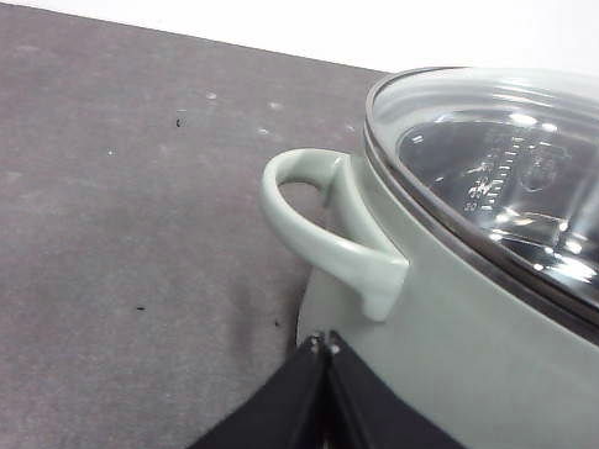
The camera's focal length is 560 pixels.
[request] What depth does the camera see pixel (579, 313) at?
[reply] About 13.7 cm
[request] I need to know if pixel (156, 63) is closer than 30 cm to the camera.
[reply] No
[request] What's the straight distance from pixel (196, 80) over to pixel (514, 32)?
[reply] About 47.3 cm
